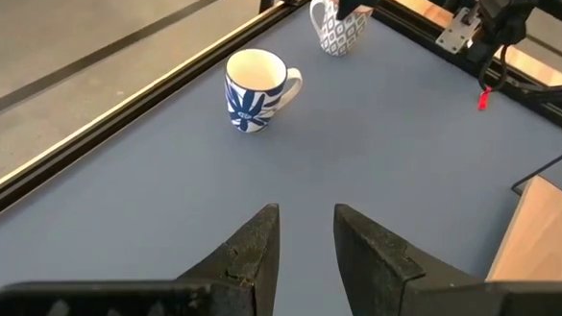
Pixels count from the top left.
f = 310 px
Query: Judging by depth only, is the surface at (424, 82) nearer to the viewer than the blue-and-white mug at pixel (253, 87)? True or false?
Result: False.
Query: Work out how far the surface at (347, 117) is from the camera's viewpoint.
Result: 54.2 centimetres.
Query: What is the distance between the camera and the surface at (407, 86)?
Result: 60.7 centimetres.
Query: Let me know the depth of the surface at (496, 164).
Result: 53.6 centimetres.
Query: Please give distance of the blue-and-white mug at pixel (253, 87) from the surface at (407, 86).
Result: 33.6 centimetres.
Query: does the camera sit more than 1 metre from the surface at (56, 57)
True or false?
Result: True.
